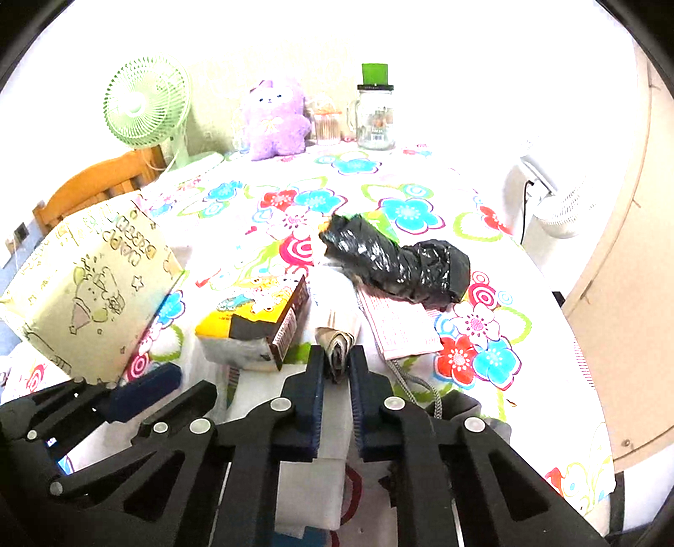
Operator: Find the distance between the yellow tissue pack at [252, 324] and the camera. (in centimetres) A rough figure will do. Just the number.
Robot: 13
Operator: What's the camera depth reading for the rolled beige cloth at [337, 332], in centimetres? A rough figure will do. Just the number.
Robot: 13
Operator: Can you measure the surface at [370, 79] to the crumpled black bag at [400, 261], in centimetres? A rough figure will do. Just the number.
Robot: 43
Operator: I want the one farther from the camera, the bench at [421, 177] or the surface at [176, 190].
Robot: surface at [176, 190]
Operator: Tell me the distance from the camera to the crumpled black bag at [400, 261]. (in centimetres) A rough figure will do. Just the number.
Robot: 15
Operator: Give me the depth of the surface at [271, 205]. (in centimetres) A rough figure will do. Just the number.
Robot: 31
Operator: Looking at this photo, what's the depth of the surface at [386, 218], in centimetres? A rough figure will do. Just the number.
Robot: 22
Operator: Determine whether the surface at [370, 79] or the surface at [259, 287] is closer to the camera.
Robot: surface at [259, 287]
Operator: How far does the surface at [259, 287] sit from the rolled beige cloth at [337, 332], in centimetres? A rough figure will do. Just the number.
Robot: 6
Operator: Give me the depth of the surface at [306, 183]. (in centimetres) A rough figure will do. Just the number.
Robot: 35
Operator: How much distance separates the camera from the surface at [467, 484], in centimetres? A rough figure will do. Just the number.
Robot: 5
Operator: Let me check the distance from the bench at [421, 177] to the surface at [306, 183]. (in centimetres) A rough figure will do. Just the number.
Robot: 17
